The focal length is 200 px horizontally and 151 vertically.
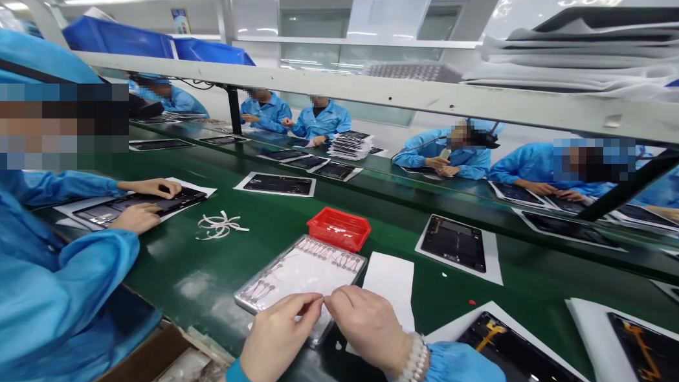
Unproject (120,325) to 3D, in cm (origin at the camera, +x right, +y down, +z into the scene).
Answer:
(-53.3, 43.8, 45.9)

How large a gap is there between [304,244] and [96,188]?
0.611 m

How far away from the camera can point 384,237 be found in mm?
563

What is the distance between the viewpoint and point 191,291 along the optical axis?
13.46 inches

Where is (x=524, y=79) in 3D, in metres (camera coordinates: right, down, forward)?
(0.249, -0.199, 0.283)

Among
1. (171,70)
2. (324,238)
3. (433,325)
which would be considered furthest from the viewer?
(171,70)

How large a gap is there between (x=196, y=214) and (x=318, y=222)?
334 mm

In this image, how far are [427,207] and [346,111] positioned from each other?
1.202m

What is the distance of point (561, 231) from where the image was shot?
2.576 feet

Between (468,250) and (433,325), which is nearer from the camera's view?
(433,325)

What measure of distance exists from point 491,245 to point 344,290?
574mm

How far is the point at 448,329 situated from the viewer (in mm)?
338

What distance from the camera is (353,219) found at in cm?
53.6

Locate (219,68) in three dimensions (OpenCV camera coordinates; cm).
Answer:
(-28.0, -37.9, 46.7)

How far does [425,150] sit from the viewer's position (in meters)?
1.271

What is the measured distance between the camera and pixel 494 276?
49.1 centimetres

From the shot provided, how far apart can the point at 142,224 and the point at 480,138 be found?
139.4cm

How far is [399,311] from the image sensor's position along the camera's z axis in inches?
13.50

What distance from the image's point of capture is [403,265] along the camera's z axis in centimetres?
44.3

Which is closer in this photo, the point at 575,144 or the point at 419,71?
the point at 419,71

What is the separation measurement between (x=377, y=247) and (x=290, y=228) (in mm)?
242

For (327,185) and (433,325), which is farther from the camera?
(327,185)

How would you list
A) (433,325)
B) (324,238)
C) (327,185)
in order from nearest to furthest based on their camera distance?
(433,325) < (324,238) < (327,185)
